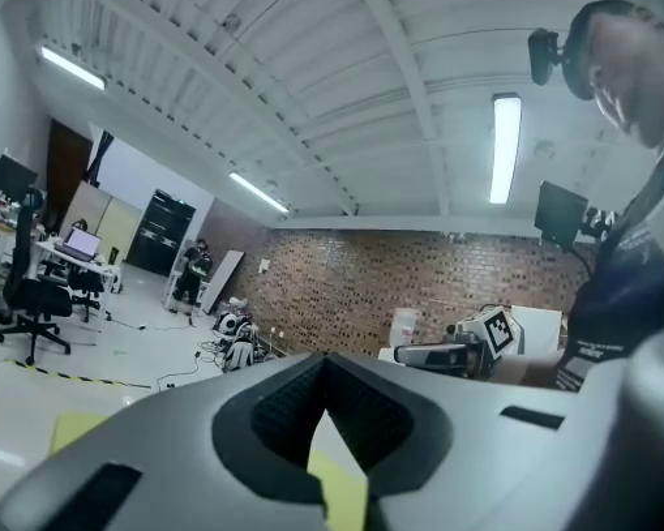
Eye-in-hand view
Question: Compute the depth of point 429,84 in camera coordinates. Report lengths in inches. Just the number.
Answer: 45.1

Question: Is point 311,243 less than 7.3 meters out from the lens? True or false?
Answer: True.

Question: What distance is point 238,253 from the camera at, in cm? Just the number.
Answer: 500.3

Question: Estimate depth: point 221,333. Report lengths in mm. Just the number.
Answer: 3240

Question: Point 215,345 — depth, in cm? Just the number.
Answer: 264.7

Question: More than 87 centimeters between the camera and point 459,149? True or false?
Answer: True.

